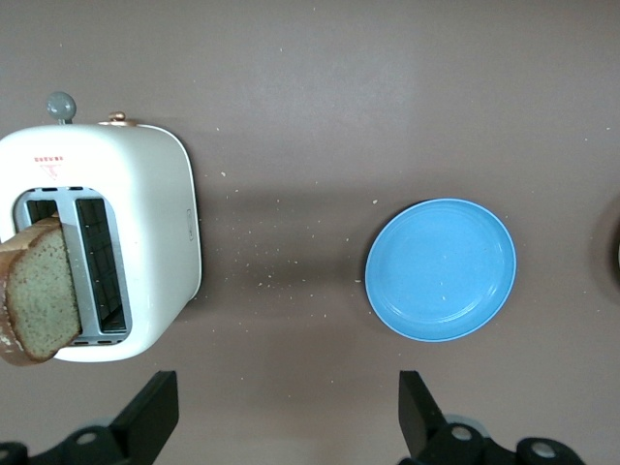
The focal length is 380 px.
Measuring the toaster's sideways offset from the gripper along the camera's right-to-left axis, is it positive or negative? Positive.
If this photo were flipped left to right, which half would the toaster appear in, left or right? Right.
